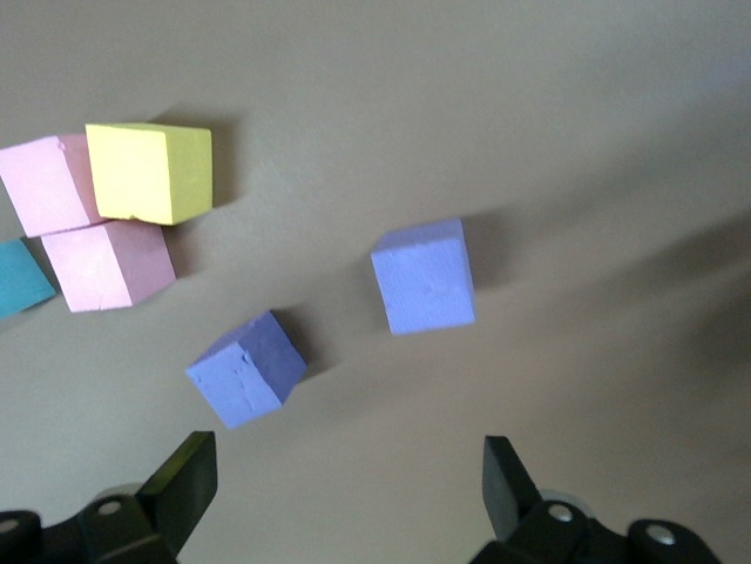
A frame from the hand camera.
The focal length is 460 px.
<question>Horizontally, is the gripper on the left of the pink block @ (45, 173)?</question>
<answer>no</answer>
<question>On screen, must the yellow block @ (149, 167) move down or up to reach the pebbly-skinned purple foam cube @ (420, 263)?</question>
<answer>down</answer>
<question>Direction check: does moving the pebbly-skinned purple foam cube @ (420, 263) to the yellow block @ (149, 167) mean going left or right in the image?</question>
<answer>left</answer>
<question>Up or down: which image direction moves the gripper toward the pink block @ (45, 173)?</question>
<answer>up</answer>
